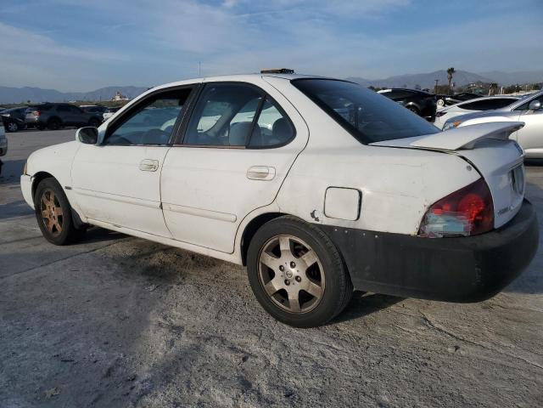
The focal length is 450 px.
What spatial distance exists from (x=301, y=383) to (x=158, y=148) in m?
2.12

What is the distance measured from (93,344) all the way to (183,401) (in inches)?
32.3

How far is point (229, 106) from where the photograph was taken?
10.9ft

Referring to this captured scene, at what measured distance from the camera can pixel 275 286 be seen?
113 inches

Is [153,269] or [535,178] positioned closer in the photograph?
[153,269]

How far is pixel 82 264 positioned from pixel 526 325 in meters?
3.51

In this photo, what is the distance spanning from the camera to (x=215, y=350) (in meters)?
2.60

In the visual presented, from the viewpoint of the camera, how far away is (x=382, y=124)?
118 inches

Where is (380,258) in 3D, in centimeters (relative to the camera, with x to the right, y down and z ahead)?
(59, 30, 242)

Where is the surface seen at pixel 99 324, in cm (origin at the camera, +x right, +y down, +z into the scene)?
(-112, 79, 292)

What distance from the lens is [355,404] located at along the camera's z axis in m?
2.12

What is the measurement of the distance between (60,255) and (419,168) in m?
3.47

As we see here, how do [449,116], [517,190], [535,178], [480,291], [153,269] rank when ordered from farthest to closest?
[449,116]
[535,178]
[153,269]
[517,190]
[480,291]

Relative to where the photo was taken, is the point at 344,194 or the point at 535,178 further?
the point at 535,178

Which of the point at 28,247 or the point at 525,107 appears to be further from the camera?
the point at 525,107

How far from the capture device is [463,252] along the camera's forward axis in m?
2.22

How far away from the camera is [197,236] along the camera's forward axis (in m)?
3.30

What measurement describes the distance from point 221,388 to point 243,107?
1906mm

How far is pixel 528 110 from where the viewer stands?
852cm

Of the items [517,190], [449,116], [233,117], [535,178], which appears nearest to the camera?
[517,190]

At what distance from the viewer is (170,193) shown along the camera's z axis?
3.33 m

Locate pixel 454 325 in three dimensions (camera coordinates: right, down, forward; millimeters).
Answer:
(1156, 770, 2820)

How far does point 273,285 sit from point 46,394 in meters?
1.38
